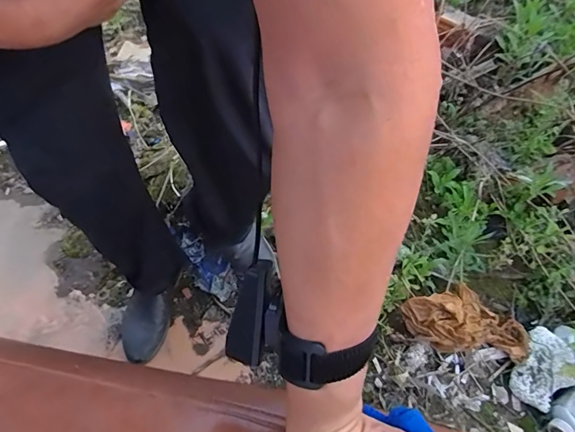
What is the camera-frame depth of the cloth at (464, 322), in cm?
86.5
